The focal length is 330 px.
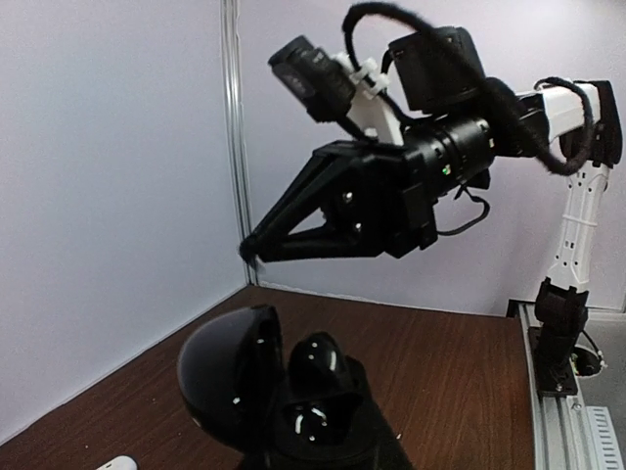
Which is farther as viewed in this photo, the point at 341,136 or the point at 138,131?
the point at 341,136

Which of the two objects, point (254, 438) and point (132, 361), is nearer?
point (254, 438)

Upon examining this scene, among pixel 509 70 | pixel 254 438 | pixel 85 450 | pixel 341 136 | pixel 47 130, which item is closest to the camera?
pixel 254 438

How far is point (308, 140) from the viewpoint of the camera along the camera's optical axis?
2.545ft

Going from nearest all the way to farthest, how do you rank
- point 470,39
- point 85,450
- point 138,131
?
point 470,39 < point 85,450 < point 138,131

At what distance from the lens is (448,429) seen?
1.222ft

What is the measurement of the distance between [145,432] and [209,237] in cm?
51.8

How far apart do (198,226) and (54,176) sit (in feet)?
1.24

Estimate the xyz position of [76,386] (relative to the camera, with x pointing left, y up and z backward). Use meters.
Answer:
(0.460, -0.265, -0.462)

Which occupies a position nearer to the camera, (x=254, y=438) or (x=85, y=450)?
(x=254, y=438)

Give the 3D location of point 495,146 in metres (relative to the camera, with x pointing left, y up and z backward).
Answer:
(-0.140, 0.079, -0.232)

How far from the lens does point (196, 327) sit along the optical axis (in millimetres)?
693

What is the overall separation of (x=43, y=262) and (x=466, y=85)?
0.64 metres

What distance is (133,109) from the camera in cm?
56.8

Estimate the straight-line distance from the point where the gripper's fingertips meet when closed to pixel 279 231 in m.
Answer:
0.12

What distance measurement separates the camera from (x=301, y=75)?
0.540 ft

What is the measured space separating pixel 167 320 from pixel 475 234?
716 mm

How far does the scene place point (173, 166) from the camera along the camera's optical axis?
0.69m

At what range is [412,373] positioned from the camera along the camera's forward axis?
0.50m

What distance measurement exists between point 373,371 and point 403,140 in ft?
1.38

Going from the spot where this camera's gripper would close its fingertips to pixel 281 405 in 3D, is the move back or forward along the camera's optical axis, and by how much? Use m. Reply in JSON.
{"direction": "back", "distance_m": 0.017}

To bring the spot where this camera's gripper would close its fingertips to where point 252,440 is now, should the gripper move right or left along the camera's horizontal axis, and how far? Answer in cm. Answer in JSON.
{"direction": "left", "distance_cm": 1.7}

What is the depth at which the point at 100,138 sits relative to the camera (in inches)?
20.11

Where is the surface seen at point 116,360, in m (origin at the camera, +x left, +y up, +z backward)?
(0.413, -0.233, -0.550)

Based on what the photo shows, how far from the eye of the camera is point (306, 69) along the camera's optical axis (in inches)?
6.37

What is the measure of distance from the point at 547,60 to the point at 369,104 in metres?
0.59

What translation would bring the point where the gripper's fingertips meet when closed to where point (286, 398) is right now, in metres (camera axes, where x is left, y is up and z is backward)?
(0.010, 0.014, 0.015)
